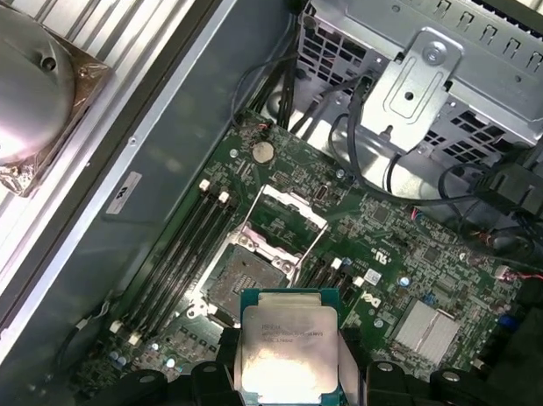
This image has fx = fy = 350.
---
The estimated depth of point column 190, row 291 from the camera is 316 mm.
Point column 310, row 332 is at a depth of 155 mm.
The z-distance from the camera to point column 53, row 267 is 173 mm.
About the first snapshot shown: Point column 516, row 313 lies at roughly 303 mm from the camera.
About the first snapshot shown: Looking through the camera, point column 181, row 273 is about 316 mm away.
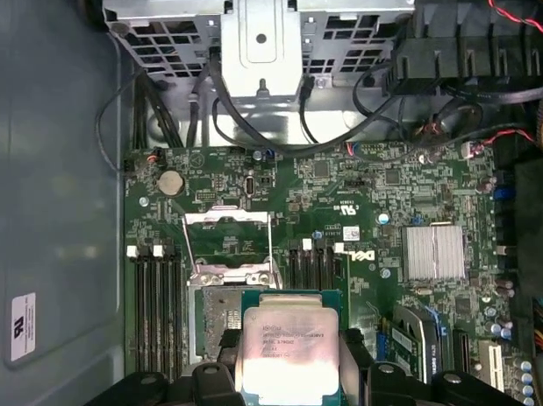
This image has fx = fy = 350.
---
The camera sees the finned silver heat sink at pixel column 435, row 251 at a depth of 271 mm.
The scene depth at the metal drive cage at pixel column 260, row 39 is 210 mm.
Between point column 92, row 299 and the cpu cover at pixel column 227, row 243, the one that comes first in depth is point column 92, row 299.
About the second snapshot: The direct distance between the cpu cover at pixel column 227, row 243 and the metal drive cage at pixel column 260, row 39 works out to 153 mm.
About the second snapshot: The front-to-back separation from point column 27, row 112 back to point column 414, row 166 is 109 mm.
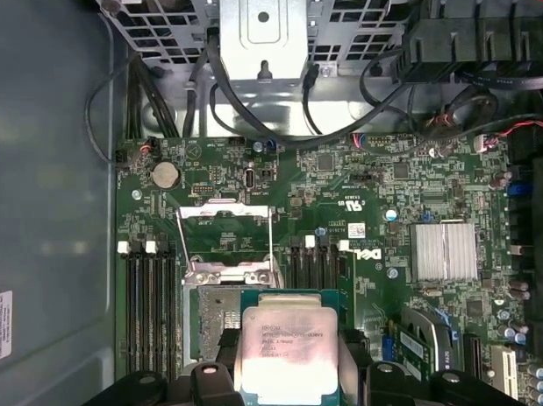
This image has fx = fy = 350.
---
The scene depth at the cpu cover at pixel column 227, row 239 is 266 mm.
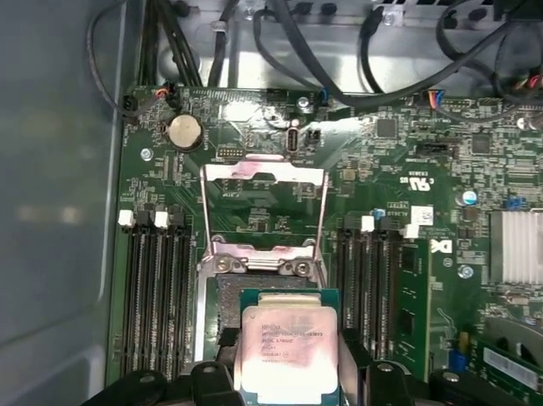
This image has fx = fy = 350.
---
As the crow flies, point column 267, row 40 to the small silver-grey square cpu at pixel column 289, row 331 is 184 mm.
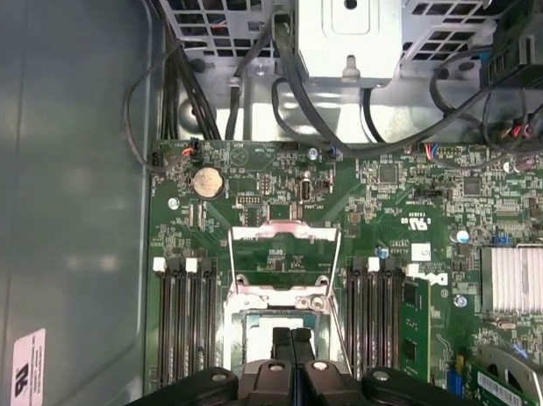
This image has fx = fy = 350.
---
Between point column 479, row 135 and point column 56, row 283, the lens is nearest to point column 56, row 283.
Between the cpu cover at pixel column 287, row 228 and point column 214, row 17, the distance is 136 mm.
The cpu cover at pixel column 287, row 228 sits 233 mm from the camera.
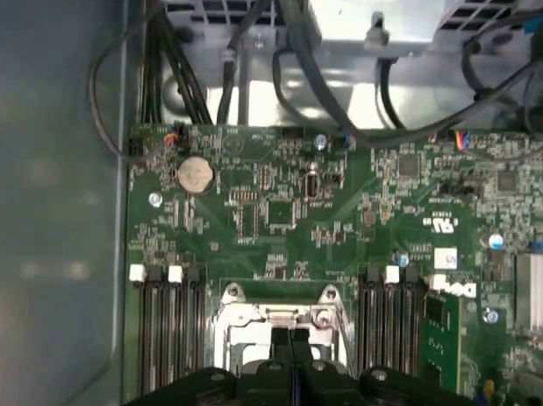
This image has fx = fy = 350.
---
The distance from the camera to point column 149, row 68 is 217 mm.
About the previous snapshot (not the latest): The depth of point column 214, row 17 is 205 mm.
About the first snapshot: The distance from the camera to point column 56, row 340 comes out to 248 mm.
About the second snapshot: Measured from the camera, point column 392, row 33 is 238 mm away.
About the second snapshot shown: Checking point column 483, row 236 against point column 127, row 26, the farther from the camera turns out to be point column 483, row 236.
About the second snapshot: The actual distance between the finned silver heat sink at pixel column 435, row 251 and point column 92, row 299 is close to 256 mm.
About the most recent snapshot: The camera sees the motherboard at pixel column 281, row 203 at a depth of 201 mm.
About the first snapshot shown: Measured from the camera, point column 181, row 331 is 311 mm away.
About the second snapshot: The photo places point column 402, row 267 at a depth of 279 mm.
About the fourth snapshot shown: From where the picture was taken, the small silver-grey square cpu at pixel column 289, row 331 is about 156 mm away.
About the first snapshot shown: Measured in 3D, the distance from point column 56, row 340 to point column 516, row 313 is 376 mm.
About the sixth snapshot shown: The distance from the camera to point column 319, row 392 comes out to 91 mm.
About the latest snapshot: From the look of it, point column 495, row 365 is 197 mm from the camera.
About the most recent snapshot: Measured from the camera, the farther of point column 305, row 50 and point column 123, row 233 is point column 123, row 233.
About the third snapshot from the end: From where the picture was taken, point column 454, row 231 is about 208 mm away.
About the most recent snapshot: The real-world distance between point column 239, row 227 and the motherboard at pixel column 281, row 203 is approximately 28 mm.
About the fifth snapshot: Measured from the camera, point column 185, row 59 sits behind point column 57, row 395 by 107 mm.
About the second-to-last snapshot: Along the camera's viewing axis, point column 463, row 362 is 219 mm out.
